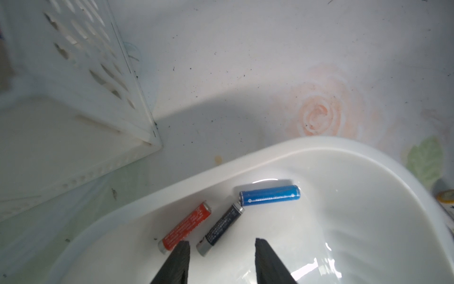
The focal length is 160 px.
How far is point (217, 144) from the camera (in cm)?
12.2
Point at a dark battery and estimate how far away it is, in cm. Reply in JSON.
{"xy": [235, 210], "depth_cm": 11.3}
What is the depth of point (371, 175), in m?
0.065
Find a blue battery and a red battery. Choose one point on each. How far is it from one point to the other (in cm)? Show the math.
Blue battery: at (268, 195), depth ≈ 11.3 cm
Red battery: at (180, 232), depth ≈ 11.1 cm
Difference across the image ≈ 6.6 cm
Depth difference = 11.3 - 11.1 = 0.2 cm
Straight-line distance = sqrt(difference across the image^2 + depth difference^2) = sqrt(6.6^2 + 0.2^2) = 6.6 cm
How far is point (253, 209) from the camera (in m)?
0.117
